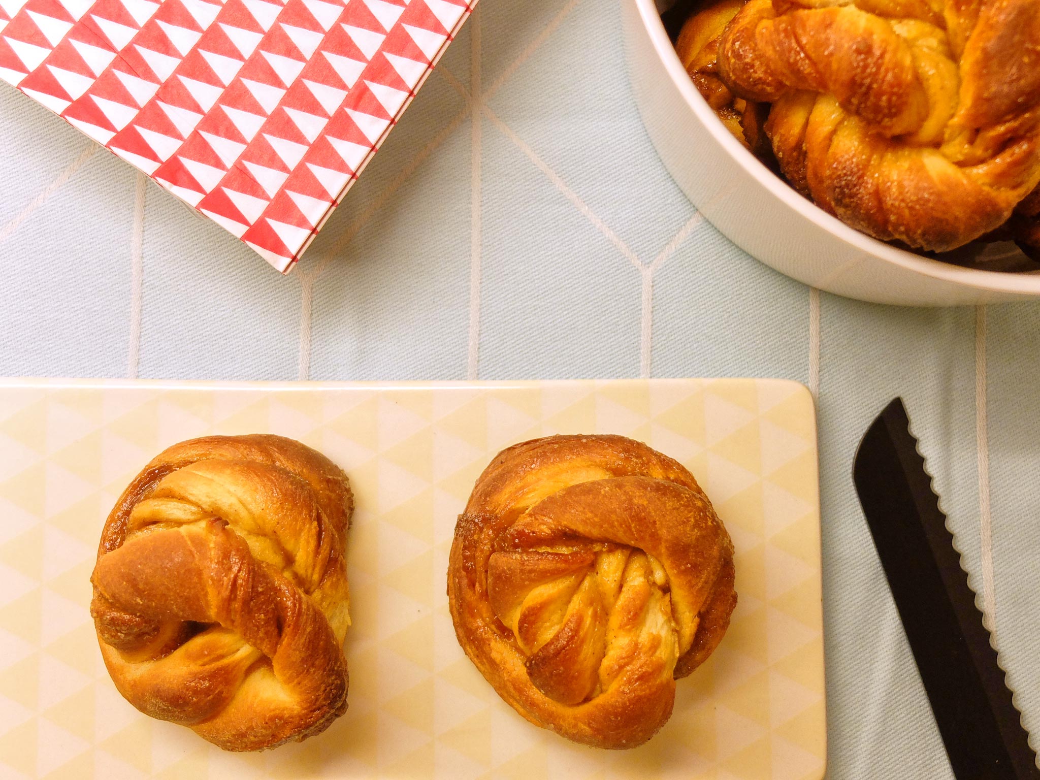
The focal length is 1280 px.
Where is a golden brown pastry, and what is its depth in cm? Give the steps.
Pixel: (228, 589)
Opposite edges: (225, 436), (231, 748)
Apparent size = sqrt((231 - 225)^2 + (748 - 436)^2) = 312 px
Physical size: about 9.5 cm
Distance from the camera = focal length * physical size / apparent size = 1280 * 9.5 / 312 = 39.0 cm
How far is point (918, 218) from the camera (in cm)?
34.2
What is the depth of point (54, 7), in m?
0.410
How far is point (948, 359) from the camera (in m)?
0.454
